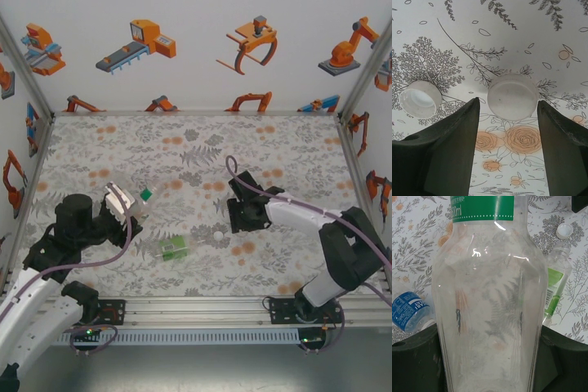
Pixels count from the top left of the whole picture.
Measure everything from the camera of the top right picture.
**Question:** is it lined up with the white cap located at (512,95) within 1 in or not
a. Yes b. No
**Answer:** a

